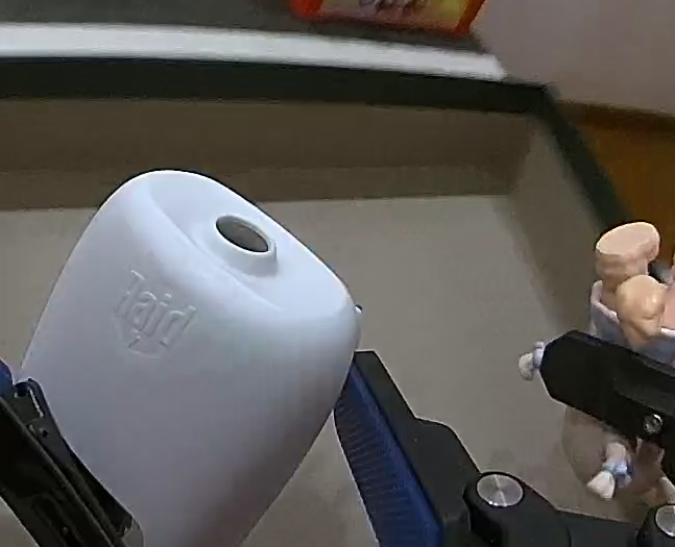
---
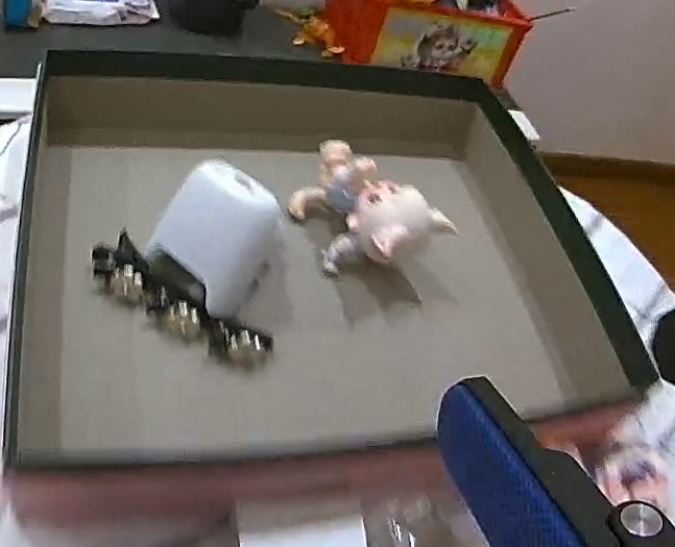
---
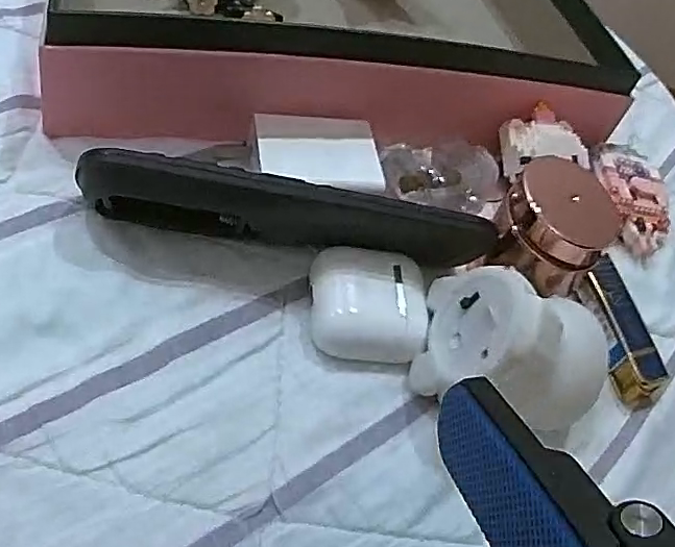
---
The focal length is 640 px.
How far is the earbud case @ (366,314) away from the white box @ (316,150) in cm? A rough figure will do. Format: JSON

{"answer_cm": 7}

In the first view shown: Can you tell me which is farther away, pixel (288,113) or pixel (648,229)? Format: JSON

{"answer": "pixel (288,113)"}

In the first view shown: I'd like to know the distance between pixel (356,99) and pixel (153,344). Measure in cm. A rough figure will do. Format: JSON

{"answer_cm": 18}

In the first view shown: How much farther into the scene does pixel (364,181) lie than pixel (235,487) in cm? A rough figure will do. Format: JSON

{"answer_cm": 18}

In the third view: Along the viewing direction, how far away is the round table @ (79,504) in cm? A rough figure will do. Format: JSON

{"answer_cm": 16}

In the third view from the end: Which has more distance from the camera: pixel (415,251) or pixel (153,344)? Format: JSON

{"answer": "pixel (415,251)"}

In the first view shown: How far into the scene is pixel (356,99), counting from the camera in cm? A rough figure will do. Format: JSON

{"answer_cm": 24}

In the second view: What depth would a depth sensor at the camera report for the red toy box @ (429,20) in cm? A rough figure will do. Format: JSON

{"answer_cm": 100}

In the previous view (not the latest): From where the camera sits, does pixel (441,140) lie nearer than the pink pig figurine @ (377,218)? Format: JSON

{"answer": false}

